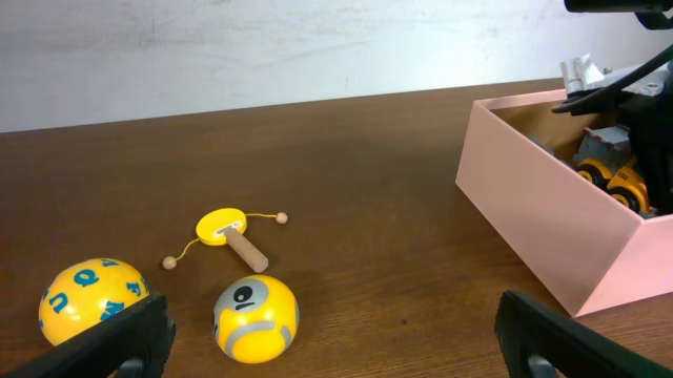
Would the yellow ball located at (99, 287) lead if the yellow ball and the toy vehicle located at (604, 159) got reeled in toward the camera together?
yes
In the camera's view, which way would the yellow ball need to slide to line up with the toy vehicle: left or right?
right
Were this image turned on its side counterclockwise, would the yellow ball be shown below or above the toy vehicle?
below
If the photo is trimmed a little at a time from the bottom, which of the toy vehicle or the yellow ball gets cut off first?
the yellow ball
With focus locked on the yellow ball, does the toy vehicle sit behind the focus or in front of the focus?
behind the focus
